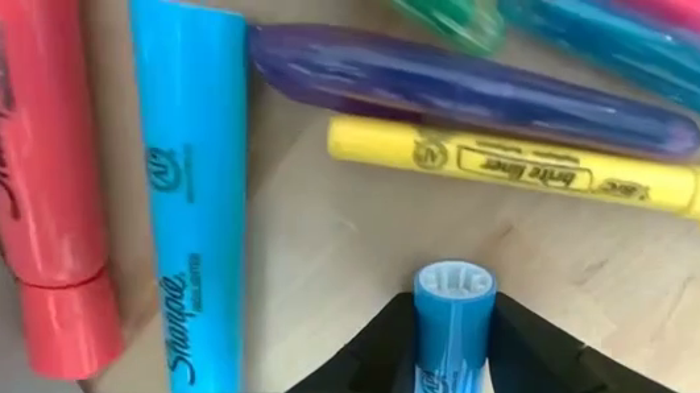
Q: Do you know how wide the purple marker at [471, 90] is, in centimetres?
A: 1.3 centimetres
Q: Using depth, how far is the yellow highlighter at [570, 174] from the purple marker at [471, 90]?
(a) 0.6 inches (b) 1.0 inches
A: b
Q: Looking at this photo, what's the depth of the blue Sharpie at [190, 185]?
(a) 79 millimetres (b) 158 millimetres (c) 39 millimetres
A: a
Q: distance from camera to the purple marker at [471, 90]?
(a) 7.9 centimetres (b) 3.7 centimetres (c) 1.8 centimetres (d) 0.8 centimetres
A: a
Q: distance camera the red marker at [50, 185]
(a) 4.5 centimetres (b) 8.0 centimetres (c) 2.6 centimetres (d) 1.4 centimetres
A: b
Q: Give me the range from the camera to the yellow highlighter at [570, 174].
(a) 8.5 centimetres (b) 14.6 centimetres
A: a
